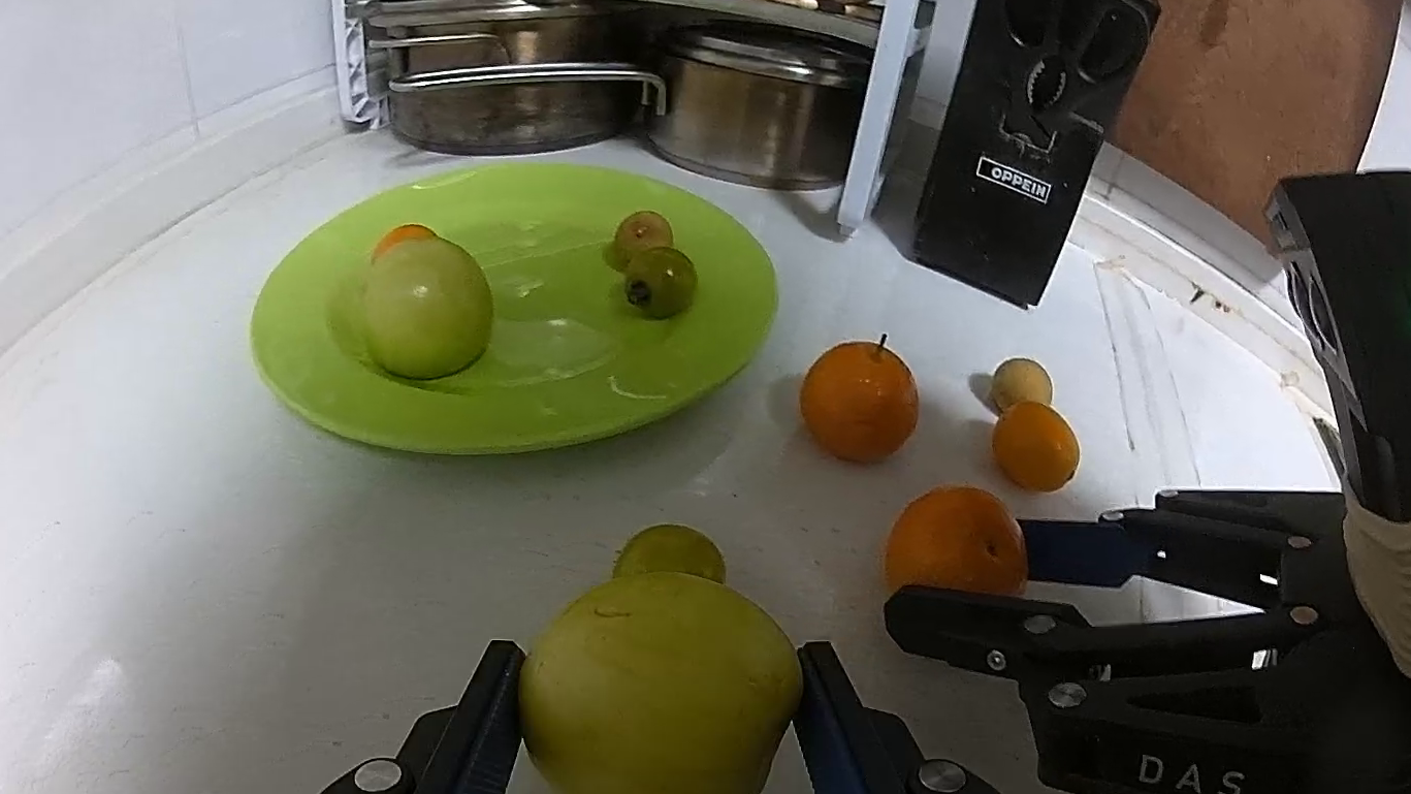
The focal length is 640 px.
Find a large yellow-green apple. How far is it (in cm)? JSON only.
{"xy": [654, 702], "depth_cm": 9.1}
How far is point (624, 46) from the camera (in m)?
0.353
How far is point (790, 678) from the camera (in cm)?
10.4
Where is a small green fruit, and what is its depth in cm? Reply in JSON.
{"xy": [671, 551], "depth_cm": 15.6}
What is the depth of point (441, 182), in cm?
30.2
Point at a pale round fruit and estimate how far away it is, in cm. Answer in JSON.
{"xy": [1023, 383], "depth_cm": 22.9}
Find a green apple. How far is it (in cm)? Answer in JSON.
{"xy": [425, 308], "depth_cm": 19.6}
